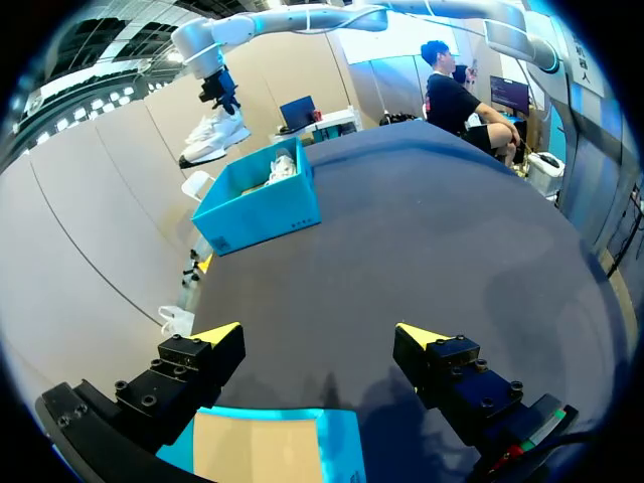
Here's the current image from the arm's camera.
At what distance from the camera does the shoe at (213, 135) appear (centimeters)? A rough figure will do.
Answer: ~42 cm
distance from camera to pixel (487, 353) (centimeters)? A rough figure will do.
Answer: ~20 cm
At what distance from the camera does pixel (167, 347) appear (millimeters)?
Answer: ~61 mm
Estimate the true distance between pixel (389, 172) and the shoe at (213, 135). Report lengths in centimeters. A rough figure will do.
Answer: ~50 cm
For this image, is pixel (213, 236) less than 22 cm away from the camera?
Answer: No
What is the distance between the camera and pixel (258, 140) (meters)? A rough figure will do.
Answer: ~2.34 m
